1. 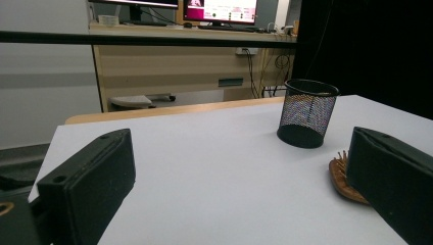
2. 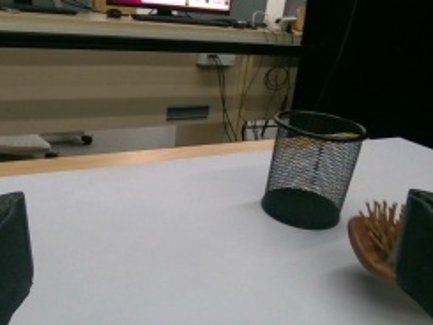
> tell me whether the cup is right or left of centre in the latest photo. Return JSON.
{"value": "right"}
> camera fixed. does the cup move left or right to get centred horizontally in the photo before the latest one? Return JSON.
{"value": "left"}
